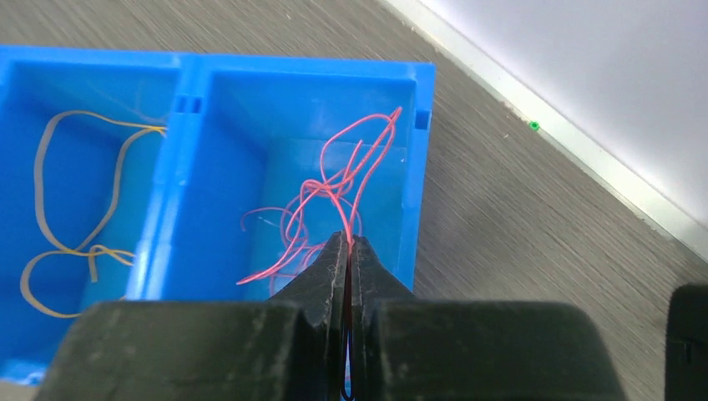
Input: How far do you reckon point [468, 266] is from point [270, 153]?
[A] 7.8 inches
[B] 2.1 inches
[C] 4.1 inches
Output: A
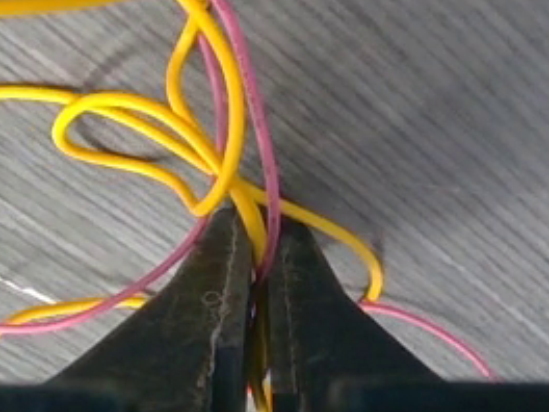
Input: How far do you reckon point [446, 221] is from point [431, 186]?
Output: 0.3 inches
